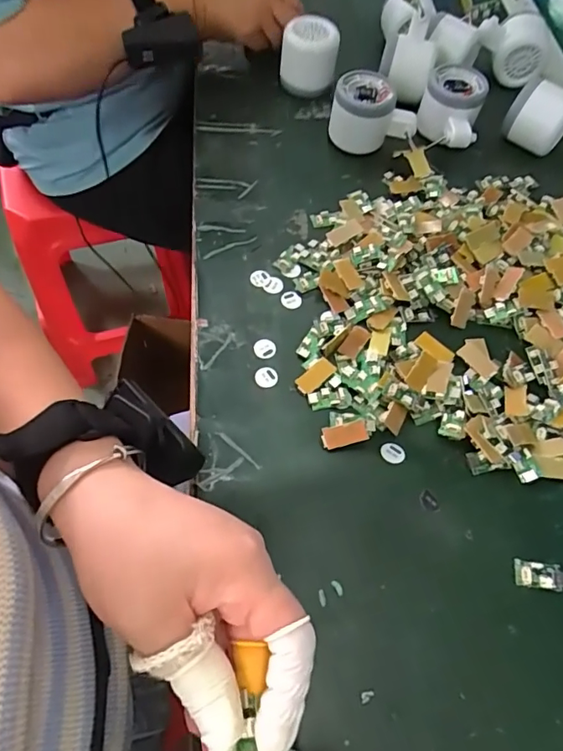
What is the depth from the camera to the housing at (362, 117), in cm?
50.5
